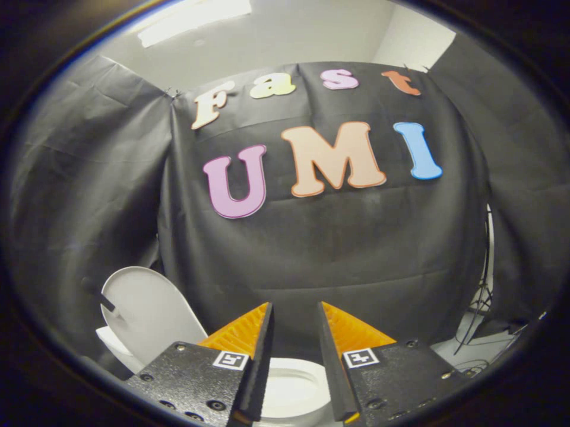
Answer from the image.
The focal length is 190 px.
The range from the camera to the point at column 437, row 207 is 53 cm.
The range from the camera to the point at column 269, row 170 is 67 cm.
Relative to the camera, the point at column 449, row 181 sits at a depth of 53 cm.
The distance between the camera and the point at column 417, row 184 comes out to 56 cm.
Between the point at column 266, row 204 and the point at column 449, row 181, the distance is 72 cm.
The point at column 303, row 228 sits 62 cm from the camera.
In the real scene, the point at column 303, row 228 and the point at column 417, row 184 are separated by 45 cm, point to point.
